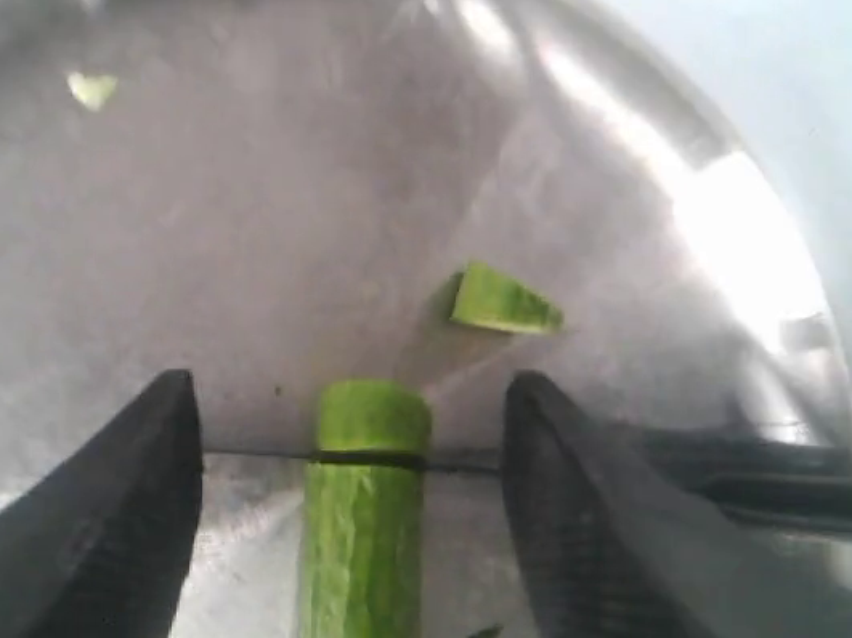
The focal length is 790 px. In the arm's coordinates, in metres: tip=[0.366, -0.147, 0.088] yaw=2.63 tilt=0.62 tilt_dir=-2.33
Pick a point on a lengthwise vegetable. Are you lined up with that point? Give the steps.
Lengthwise vegetable: pixel (363, 526)
Going straight down, the gripper lands at: (301, 422)
Gap right in the picture ≈ 0.010 m
Gap up in the picture ≈ -0.021 m
Picture right, in the arm's axes = (cos(yaw), sin(yaw)) = (cos(2.63), sin(2.63)) = (-0.872, 0.490)
Picture up, in the arm's axes = (-sin(yaw), cos(yaw)) = (-0.490, -0.872)
Move = gap right · picture right + gap up · picture up = 0.010 · (-0.872, 0.490) + (-0.021) · (-0.490, -0.872) = (0.002, 0.023) m
New position = tip + move = (0.366, -0.147) + (0.002, 0.023) = (0.368, -0.124) m
Distance to move = √(0.002² + 0.023²) = 0.023 m
Lined up (within 0.02 m)? 0.023 ≥ 0.02, so no
